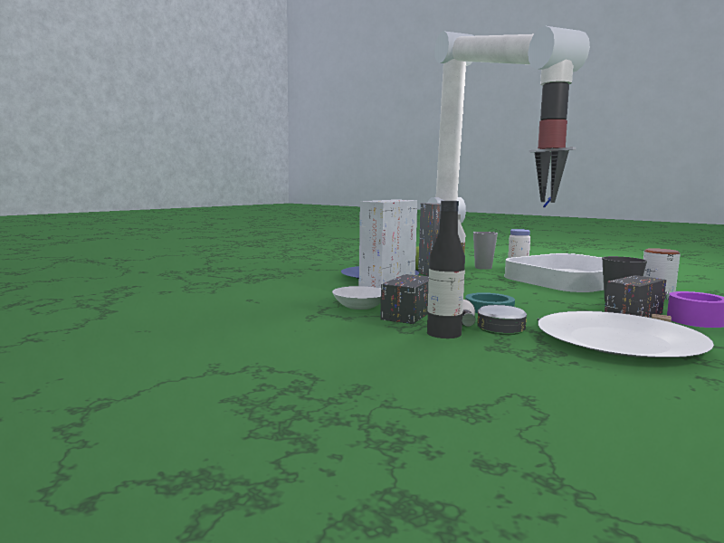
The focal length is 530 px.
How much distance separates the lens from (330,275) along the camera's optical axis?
1.46 meters

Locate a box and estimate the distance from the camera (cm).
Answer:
[635, 296], 101.0 cm

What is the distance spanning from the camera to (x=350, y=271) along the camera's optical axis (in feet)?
4.79

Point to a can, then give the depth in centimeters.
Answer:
(501, 319), 91.5 centimeters

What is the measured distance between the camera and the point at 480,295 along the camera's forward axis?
1.14 m

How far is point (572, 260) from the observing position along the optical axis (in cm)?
160.7

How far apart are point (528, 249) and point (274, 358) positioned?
3.438 ft

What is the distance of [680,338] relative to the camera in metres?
0.88

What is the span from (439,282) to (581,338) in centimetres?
26.1

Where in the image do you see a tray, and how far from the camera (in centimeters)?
(557, 276), 131.1 centimeters

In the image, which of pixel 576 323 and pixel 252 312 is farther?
pixel 252 312

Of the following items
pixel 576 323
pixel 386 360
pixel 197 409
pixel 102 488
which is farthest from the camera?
pixel 576 323

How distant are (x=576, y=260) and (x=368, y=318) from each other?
0.87 m

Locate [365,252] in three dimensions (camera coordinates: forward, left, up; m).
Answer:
(1.167, -0.007, 0.041)

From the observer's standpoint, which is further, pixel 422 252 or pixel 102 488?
pixel 422 252

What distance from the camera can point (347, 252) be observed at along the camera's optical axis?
191.4 cm

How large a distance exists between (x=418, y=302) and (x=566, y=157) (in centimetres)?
48.4

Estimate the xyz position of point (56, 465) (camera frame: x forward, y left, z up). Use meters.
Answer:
(0.488, 0.282, -0.179)

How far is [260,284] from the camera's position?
1.33 metres

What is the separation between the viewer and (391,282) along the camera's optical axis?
3.318 ft
